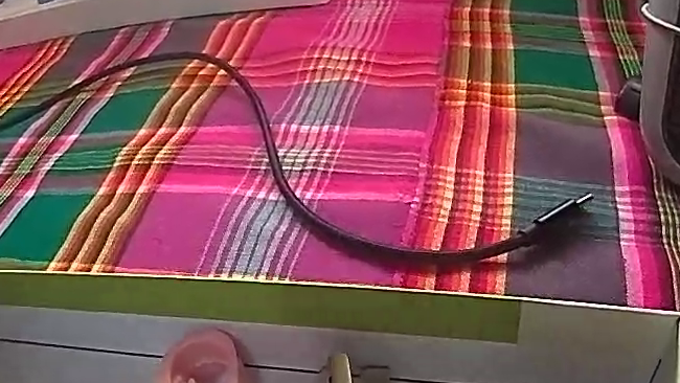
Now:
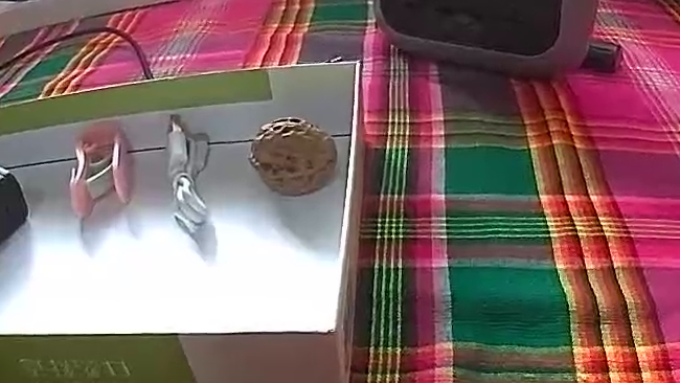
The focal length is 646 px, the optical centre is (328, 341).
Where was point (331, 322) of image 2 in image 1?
out of view
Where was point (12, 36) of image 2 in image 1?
[81, 36]
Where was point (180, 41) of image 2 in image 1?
[322, 93]
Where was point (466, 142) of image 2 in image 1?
out of view
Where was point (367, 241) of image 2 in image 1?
out of view
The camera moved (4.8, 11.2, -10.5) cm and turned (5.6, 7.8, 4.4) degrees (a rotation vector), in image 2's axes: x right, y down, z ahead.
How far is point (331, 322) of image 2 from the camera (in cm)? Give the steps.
Same point in image 1: out of view, so can't triangulate
Depth: about 14.6 cm
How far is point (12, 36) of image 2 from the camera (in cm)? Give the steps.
Same point in image 1: (81, 36)
Lens distortion: too large to triangulate
Depth: about 45.6 cm
